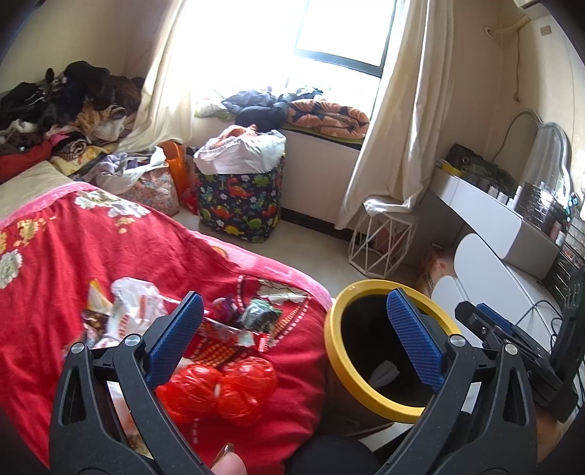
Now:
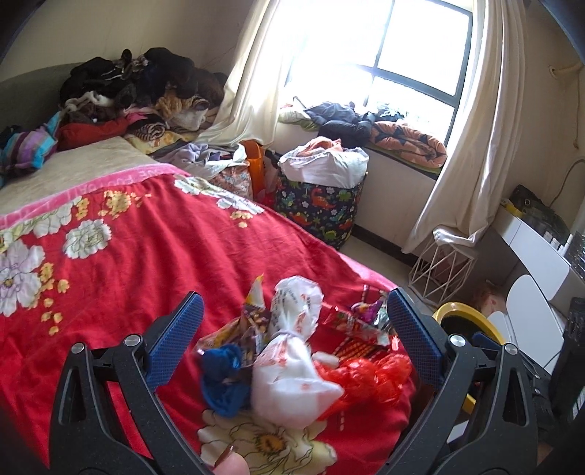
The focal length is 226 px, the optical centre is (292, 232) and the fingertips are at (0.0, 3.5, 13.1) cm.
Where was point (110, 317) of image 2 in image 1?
[17, 334]
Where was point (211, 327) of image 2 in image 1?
[77, 334]
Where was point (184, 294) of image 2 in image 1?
[56, 306]
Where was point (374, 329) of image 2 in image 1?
[230, 328]
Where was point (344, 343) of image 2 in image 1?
[201, 345]
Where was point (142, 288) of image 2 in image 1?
[34, 306]
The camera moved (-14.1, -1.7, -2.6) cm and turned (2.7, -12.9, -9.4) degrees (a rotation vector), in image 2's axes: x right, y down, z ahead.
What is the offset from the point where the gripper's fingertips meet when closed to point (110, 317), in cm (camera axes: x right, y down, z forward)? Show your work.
Match in image 1: (17, 334)
Lens distortion: too large to triangulate
Depth ≈ 18.5 cm
Right of the camera ≈ -21.2 cm
Down from the camera ≈ 10.0 cm
From the fingertips = (right, down, depth) − fingertips = (-21.2, 10.0, 18.5) − (0.0, 3.5, 13.1) = (-21.2, 6.5, 5.4) cm
Between the fingers? no
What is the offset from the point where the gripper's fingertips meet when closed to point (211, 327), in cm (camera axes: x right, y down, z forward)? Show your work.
Match in image 1: (77, 334)
Lens distortion: too large to triangulate
Depth ≈ 23.1 cm
Right of the camera ≈ -9.3 cm
Down from the camera ≈ 10.9 cm
From the fingertips = (right, down, depth) − fingertips = (-9.3, 10.9, 23.1) − (0.0, 3.5, 13.1) = (-9.3, 7.4, 10.0) cm
Between the fingers? no
